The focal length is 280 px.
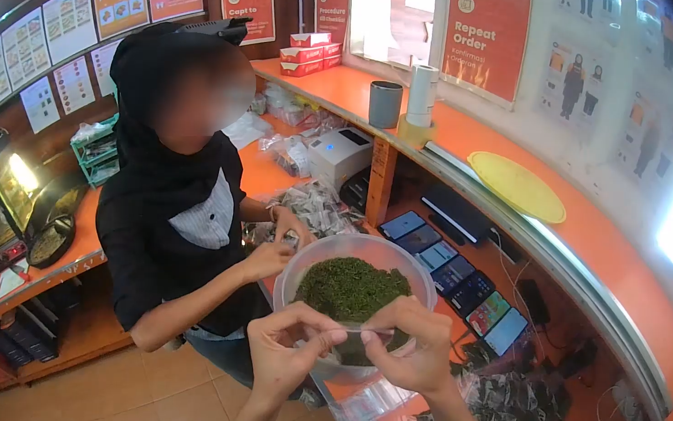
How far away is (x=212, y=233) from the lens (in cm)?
50.1

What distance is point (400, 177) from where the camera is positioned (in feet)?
3.53

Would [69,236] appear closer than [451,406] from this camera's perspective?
No

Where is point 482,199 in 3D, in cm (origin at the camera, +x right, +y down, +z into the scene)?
(29.8, -2.9, 51.4)

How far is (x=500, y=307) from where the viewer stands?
2.140 ft

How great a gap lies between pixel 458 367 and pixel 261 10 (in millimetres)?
1886

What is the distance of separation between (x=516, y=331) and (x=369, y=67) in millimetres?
1252

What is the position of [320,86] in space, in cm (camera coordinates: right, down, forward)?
(-7.1, -63.3, 133.4)

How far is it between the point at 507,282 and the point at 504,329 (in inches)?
6.32

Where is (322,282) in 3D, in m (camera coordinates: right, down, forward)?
(-0.027, 0.138, 0.526)

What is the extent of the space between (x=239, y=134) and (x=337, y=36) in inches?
28.17

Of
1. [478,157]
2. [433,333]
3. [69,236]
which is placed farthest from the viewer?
[69,236]

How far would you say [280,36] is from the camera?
1481mm

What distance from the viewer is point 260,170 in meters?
1.06

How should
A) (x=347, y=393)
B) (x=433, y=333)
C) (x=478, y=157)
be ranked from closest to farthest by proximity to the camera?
(x=433, y=333)
(x=347, y=393)
(x=478, y=157)

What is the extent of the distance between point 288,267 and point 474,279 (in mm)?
558

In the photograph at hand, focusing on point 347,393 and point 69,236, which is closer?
point 347,393

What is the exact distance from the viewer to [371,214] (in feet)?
2.87

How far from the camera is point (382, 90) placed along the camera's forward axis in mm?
655

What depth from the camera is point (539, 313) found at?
63.2cm

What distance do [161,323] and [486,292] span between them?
790 mm

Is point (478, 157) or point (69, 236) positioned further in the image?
point (69, 236)

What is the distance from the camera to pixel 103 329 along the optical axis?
115.1 centimetres
